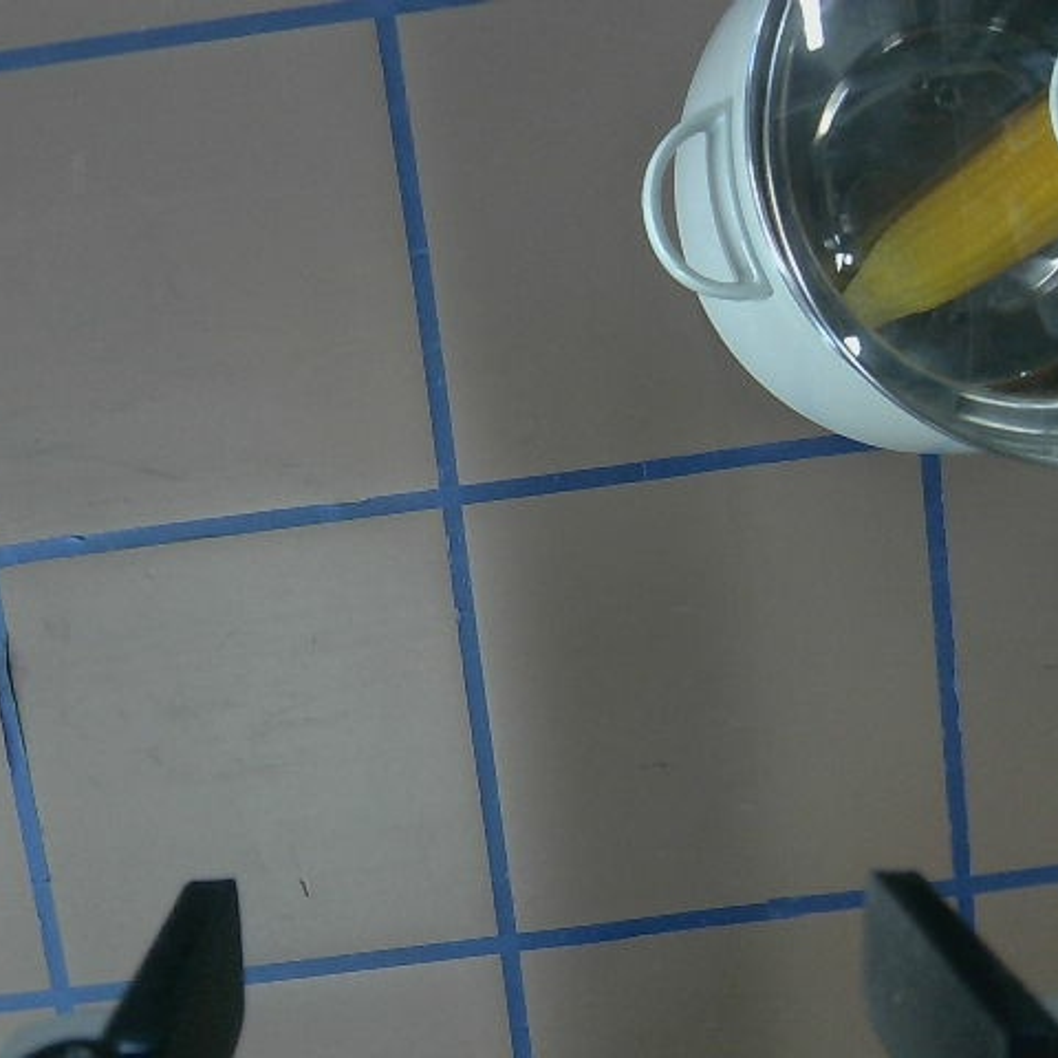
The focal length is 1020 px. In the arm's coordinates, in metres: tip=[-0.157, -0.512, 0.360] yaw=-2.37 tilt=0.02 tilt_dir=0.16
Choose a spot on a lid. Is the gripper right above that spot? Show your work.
Lid: pixel (979, 270)
Where the gripper would land: (502, 580)
Error right in the image: about 0.196 m
Error up in the image: about 0.138 m
Image right, in the arm's axes = (cos(yaw), sin(yaw)) = (cos(-2.37), sin(-2.37)) = (-0.717, -0.697)
Image up, in the arm's axes = (-sin(yaw), cos(yaw)) = (0.697, -0.717)
Move = error right * image right + error up * image up = 0.196 * (-0.717, -0.697) + 0.138 * (0.697, -0.717) = (-0.044, -0.236) m
New position = tip + move = (-0.157, -0.512) + (-0.044, -0.236) = (-0.201, -0.748) m
Distance to move = sqrt((-0.044)^2 + (-0.236)^2) = 0.240 m
Lined up (within 0.02 m)? 0.240 >= 0.02, so no
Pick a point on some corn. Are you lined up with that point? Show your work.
Corn: pixel (1015, 197)
Where the gripper would land: (502, 580)
Error right in the image: about 0.206 m
Error up in the image: about 0.166 m
Image right, in the arm's axes = (cos(yaw), sin(yaw)) = (cos(-2.37), sin(-2.37)) = (-0.717, -0.697)
Image up, in the arm's axes = (-sin(yaw), cos(yaw)) = (0.697, -0.717)
Move = error right * image right + error up * image up = 0.206 * (-0.717, -0.697) + 0.166 * (0.697, -0.717) = (-0.032, -0.263) m
New position = tip + move = (-0.157, -0.512) + (-0.032, -0.263) = (-0.189, -0.775) m
Distance to move = sqrt((-0.032)^2 + (-0.263)^2) = 0.265 m
Lined up (within 0.02 m)? 0.265 >= 0.02, so no
